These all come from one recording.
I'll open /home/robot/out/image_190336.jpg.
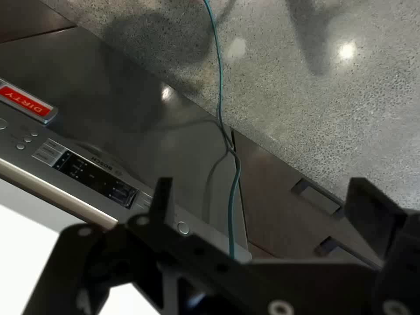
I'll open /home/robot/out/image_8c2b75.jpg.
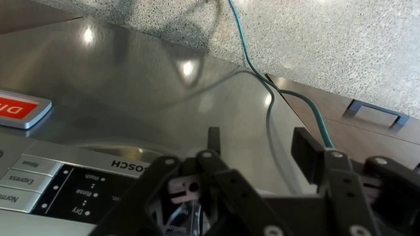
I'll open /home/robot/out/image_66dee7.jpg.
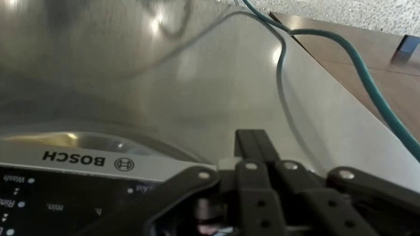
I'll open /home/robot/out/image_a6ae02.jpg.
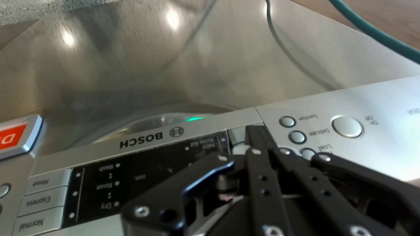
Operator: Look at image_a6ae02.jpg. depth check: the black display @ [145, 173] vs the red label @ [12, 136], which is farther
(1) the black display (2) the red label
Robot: (2) the red label
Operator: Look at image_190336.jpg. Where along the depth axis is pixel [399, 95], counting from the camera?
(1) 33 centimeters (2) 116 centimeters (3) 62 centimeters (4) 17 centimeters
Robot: (2) 116 centimeters
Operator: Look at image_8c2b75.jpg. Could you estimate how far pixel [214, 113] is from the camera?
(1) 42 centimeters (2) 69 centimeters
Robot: (1) 42 centimeters
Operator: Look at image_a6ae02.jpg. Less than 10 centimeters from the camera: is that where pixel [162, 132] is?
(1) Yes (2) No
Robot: (2) No
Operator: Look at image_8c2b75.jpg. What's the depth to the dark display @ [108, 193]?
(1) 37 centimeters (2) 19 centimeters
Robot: (2) 19 centimeters
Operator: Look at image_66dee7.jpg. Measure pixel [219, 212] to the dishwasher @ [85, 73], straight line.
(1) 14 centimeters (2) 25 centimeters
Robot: (2) 25 centimeters
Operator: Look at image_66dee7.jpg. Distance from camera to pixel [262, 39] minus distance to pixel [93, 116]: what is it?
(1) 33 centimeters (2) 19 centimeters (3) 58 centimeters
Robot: (1) 33 centimeters
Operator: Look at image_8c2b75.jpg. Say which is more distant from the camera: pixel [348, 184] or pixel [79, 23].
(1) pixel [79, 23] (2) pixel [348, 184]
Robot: (1) pixel [79, 23]
